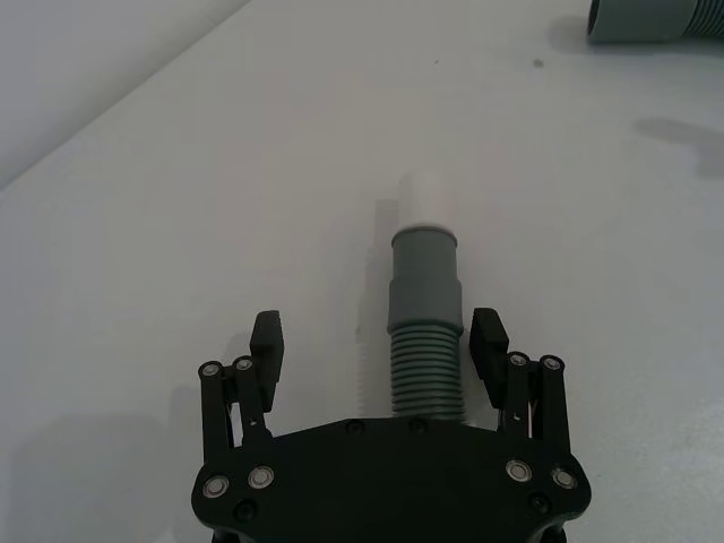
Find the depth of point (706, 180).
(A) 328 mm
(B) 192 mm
B
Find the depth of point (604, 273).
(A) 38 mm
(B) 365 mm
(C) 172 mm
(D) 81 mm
C
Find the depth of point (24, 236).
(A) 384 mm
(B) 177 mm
B
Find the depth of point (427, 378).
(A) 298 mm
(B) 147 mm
B
